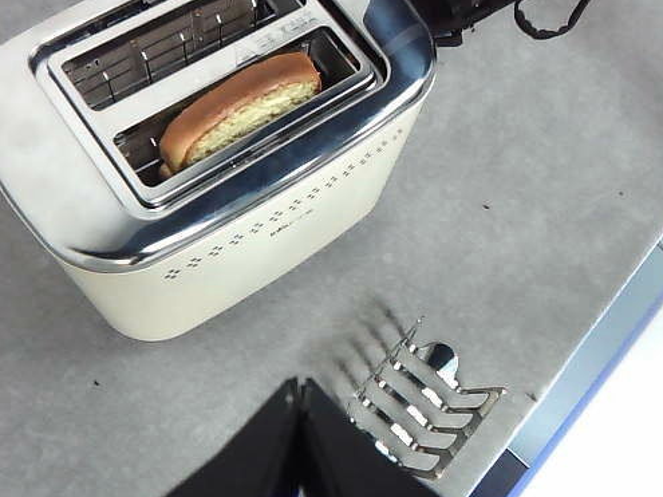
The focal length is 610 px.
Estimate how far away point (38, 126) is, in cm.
31.2
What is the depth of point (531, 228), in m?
0.527
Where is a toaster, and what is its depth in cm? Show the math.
Position in the image: (72, 101)
Edges: (28, 226), (409, 4)
Size in the image = √((409 - 28)² + (226 - 4)²) = 441 px
Physical size ≈ 24.7 cm
Distance = focal length · physical size / size in the image = 610 · 24.7 / 441 = 34.2 cm
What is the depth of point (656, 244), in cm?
53.4
